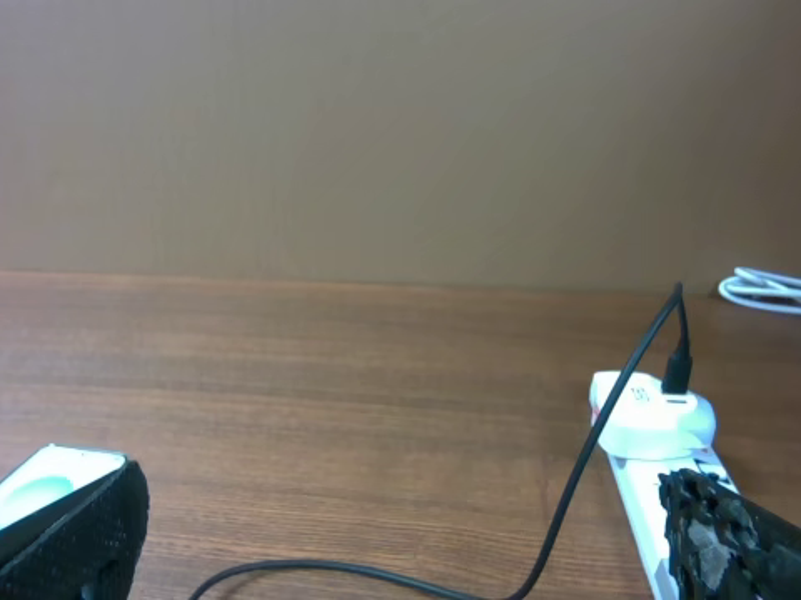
Input: Is the phone at (x=59, y=475) left or right of the robot hand?
Output: Left
Input: How much approach distance remains between the fingertips and the phone at (x=59, y=475)?
Output: 19.4 cm
